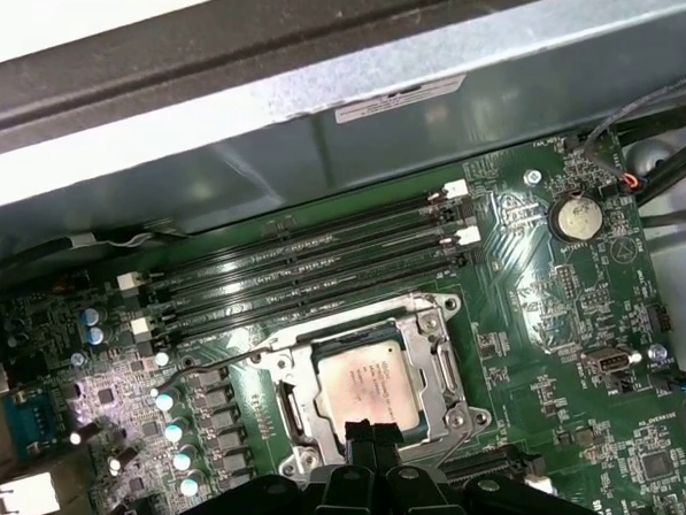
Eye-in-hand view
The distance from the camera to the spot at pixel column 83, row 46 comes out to 6.2 cm.
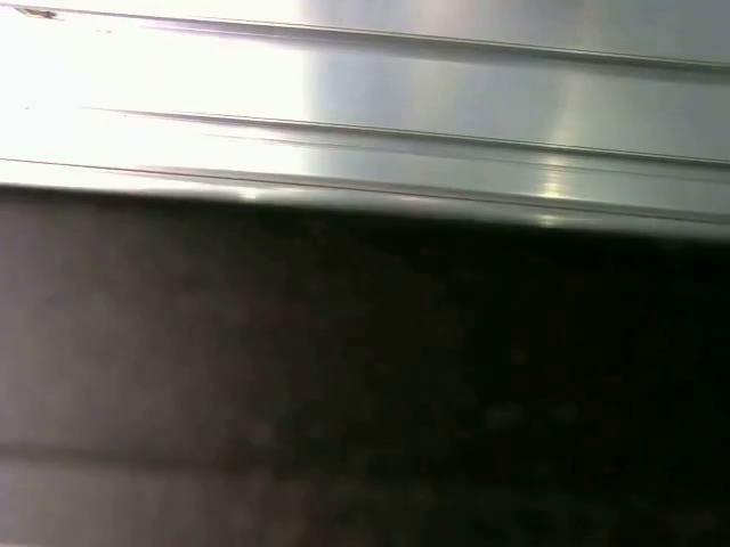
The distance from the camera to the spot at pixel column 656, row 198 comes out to 19.0 cm.
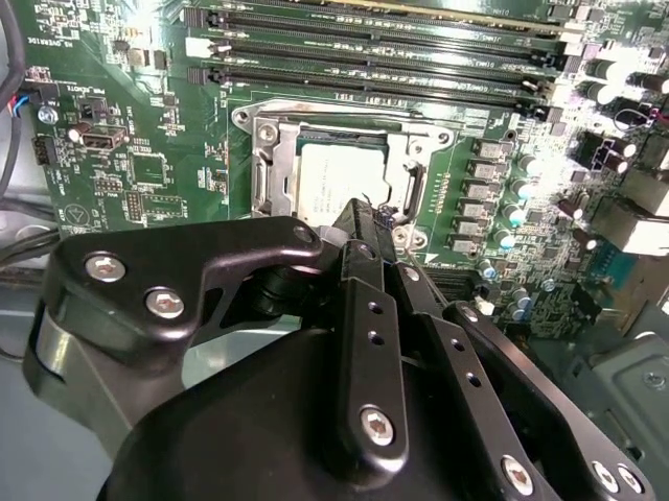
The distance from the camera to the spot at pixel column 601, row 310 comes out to 21.8 cm.
